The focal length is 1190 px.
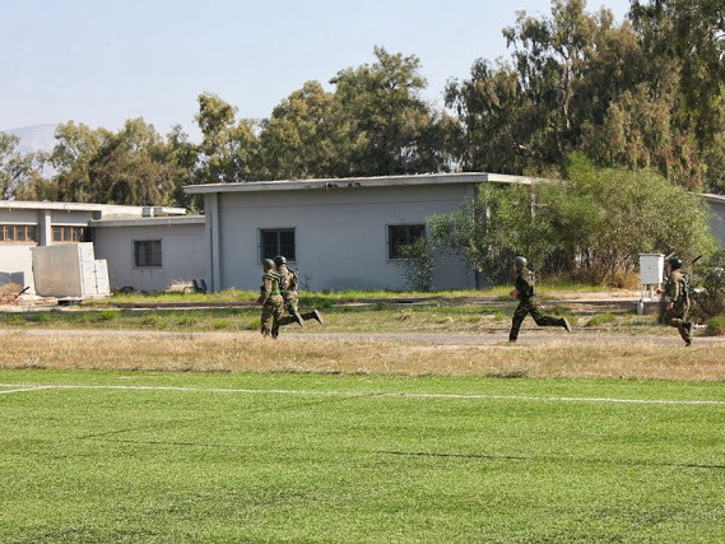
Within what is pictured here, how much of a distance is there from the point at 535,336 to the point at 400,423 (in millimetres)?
11288

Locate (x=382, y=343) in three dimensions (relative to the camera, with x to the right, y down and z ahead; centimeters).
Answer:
(35, 122, 2027)

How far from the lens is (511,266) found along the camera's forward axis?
3756cm

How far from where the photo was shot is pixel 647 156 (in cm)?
5584

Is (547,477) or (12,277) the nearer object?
(547,477)

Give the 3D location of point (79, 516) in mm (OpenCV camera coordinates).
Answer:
(-1743, 1508, 7321)

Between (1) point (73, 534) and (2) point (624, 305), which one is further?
(2) point (624, 305)

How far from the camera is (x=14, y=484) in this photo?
27.5ft

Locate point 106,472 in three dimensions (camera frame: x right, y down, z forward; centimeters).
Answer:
(-190, 149, 882)

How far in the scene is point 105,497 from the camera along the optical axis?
7884mm

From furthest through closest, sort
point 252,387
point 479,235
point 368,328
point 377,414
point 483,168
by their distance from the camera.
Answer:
1. point 483,168
2. point 479,235
3. point 368,328
4. point 252,387
5. point 377,414

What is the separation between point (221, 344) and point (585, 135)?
39.9 m

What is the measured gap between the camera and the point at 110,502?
7.72m

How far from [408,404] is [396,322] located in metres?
14.0

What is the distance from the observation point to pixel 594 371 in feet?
50.2

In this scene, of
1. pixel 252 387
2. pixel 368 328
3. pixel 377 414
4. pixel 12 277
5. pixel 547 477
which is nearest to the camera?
pixel 547 477

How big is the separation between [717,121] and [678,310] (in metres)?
19.4

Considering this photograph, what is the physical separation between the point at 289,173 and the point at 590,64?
2029 cm

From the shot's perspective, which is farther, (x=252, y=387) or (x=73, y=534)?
(x=252, y=387)

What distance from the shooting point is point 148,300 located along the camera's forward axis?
39.4 metres

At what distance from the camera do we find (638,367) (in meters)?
15.6

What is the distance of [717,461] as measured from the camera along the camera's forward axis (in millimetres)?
8678

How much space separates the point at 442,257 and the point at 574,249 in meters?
4.19
